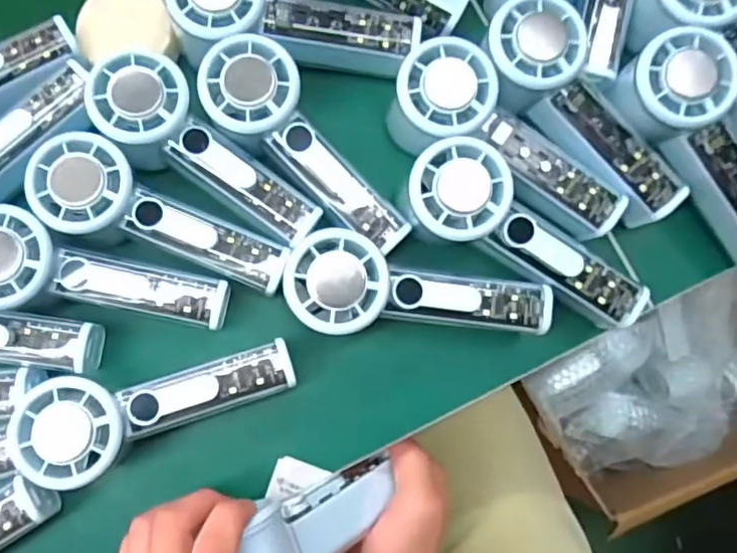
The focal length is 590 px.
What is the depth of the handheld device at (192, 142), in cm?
35.4
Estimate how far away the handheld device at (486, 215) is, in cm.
34.1
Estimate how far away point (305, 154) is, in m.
0.33
